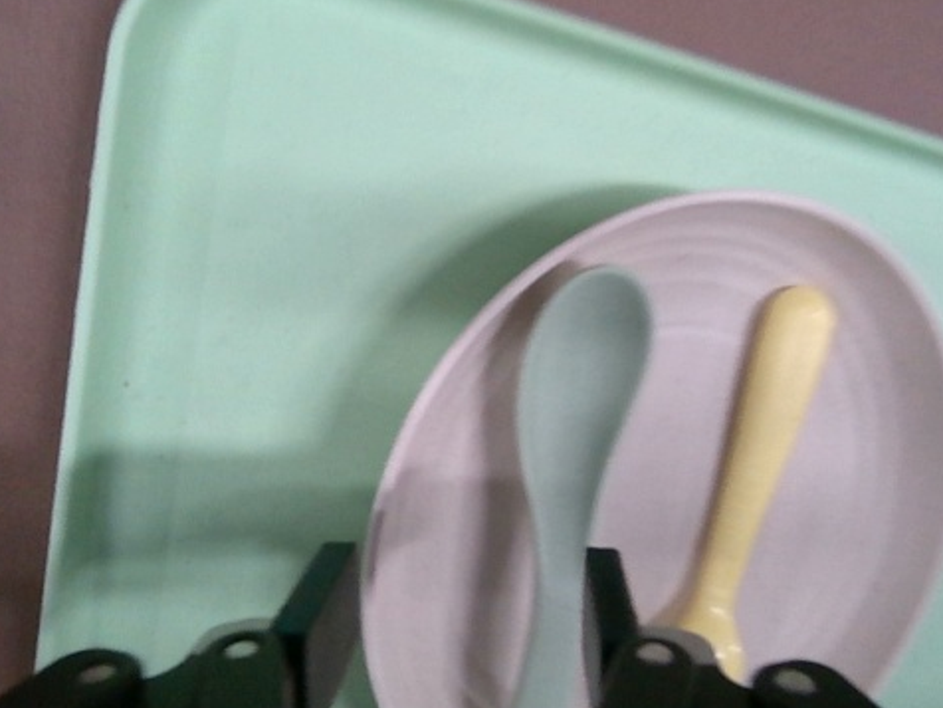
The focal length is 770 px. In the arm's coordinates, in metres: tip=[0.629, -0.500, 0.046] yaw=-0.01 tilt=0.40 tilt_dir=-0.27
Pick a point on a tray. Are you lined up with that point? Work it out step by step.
Tray: pixel (274, 238)
Spot straight below the gripper: (427, 550)
Gap right in the picture ≈ -0.031 m
Gap up in the picture ≈ 0.079 m
Picture right, in the arm's axes = (cos(yaw), sin(yaw)) = (cos(-0.01), sin(-0.01)) = (1.000, -0.010)
Picture up, in the arm's axes = (-sin(yaw), cos(yaw)) = (0.010, 1.000)
Move = gap right × picture right + gap up × picture up = -0.031 × (1.000, -0.010) + 0.079 × (0.010, 1.000) = (-0.030, 0.079) m
Goal = tip + move = (0.629, -0.500) + (-0.030, 0.079) = (0.599, -0.421) m
Distance to move = √((-0.030)² + 0.079²) = 0.085 m
Lined up (within 0.02 m)? 0.085 ≥ 0.02, so no
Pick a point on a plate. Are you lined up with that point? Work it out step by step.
Plate: pixel (868, 435)
Spot straight below the gripper: (427, 550)
Gap right in the picture ≈ 0.141 m
Gap up in the picture ≈ 0.011 m
Picture right, in the arm's axes = (cos(yaw), sin(yaw)) = (cos(-0.01), sin(-0.01)) = (1.000, -0.010)
Picture up, in the arm's axes = (-sin(yaw), cos(yaw)) = (0.010, 1.000)
Move = gap right × picture right + gap up × picture up = 0.141 × (1.000, -0.010) + 0.011 × (0.010, 1.000) = (0.141, 0.010) m
Goal = tip + move = (0.629, -0.500) + (0.141, 0.010) = (0.770, -0.490) m
Distance to move = √(0.141² + 0.010²) = 0.141 m
Lined up (within 0.02 m)? 0.141 ≥ 0.02, so no
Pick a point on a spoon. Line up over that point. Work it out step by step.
Spoon: pixel (573, 417)
Spot straight below the gripper: (427, 550)
Gap right in the picture ≈ 0.032 m
Gap up in the picture ≈ 0.035 m
Picture right, in the arm's axes = (cos(yaw), sin(yaw)) = (cos(-0.01), sin(-0.01)) = (1.000, -0.010)
Picture up, in the arm's axes = (-sin(yaw), cos(yaw)) = (0.010, 1.000)
Move = gap right × picture right + gap up × picture up = 0.032 × (1.000, -0.010) + 0.035 × (0.010, 1.000) = (0.032, 0.035) m
Goal = tip + move = (0.629, -0.500) + (0.032, 0.035) = (0.661, -0.465) m
Distance to move = √(0.032² + 0.035²) = 0.047 m
Lined up to begin with (within 0.02 m)? 0.047 ≥ 0.02, so no
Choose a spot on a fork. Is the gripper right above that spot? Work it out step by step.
Fork: pixel (761, 435)
Spot straight below the gripper: (427, 550)
Gap right in the picture ≈ 0.097 m
Gap up in the picture ≈ 0.019 m
Picture right, in the arm's axes = (cos(yaw), sin(yaw)) = (cos(-0.01), sin(-0.01)) = (1.000, -0.010)
Picture up, in the arm's axes = (-sin(yaw), cos(yaw)) = (0.010, 1.000)
Move = gap right × picture right + gap up × picture up = 0.097 × (1.000, -0.010) + 0.019 × (0.010, 1.000) = (0.097, 0.018) m
Goal = tip + move = (0.629, -0.500) + (0.097, 0.018) = (0.726, -0.482) m
Distance to move = √(0.097² + 0.018²) = 0.099 m
Lined up (within 0.02 m)? 0.099 ≥ 0.02, so no
